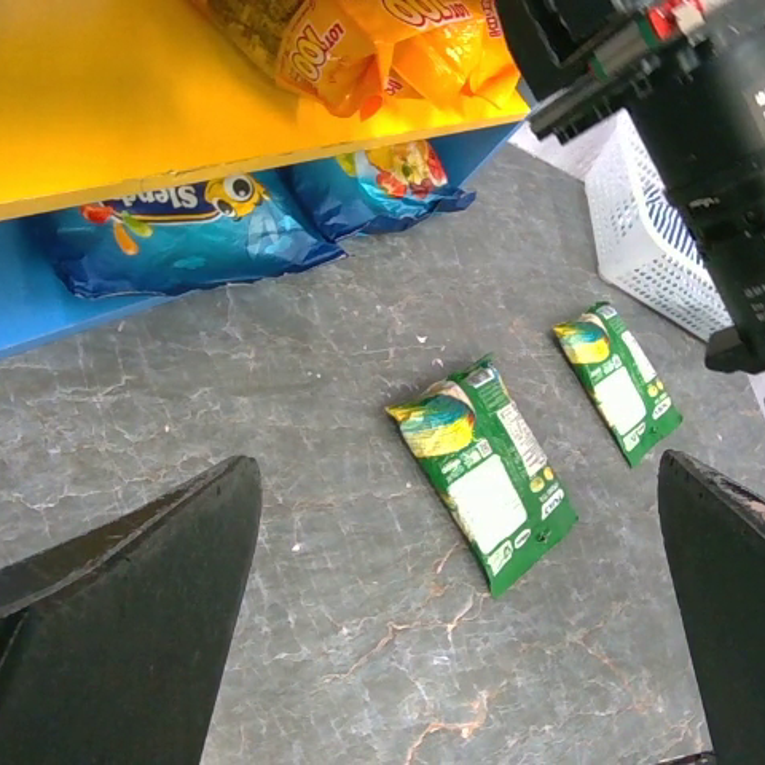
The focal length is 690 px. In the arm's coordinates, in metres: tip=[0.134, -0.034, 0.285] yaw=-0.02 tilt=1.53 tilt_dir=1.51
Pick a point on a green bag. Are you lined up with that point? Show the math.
Green bag: at (475, 447)
Where the gripper would land, going straight down: (108, 699)
Error right in the image: about 0.205 m
Error up in the image: about 0.200 m
Image right, in the arm's axes = (cos(yaw), sin(yaw)) = (cos(-0.02), sin(-0.02)) = (1.000, -0.020)
Image up, in the arm's axes = (-sin(yaw), cos(yaw)) = (0.020, 1.000)
Move = error right * image right + error up * image up = 0.205 * (1.000, -0.020) + 0.200 * (0.020, 1.000) = (0.209, 0.196) m
Target = tip + move = (0.134, -0.034) + (0.209, 0.196) = (0.343, 0.162) m
Length of the move = sqrt(0.209^2 + 0.196^2) = 0.287 m
Lined up (within 0.02 m)? 0.287 >= 0.02, so no
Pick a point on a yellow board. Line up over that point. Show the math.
Yellow board: at (99, 102)
Where the gripper would land, going straight down: (108, 699)
Error right in the image: about -0.103 m
Error up in the image: about 0.218 m
Image right, in the arm's axes = (cos(yaw), sin(yaw)) = (cos(-0.02), sin(-0.02)) = (1.000, -0.020)
Image up, in the arm's axes = (-sin(yaw), cos(yaw)) = (0.020, 1.000)
Move = error right * image right + error up * image up = -0.103 * (1.000, -0.020) + 0.218 * (0.020, 1.000) = (-0.099, 0.220) m
Target = tip + move = (0.134, -0.034) + (-0.099, 0.220) = (0.035, 0.186) m
Length of the move = sqrt((-0.099)^2 + 0.220^2) = 0.241 m
Lined up before the move (within 0.02 m)? 0.241 >= 0.02, so no
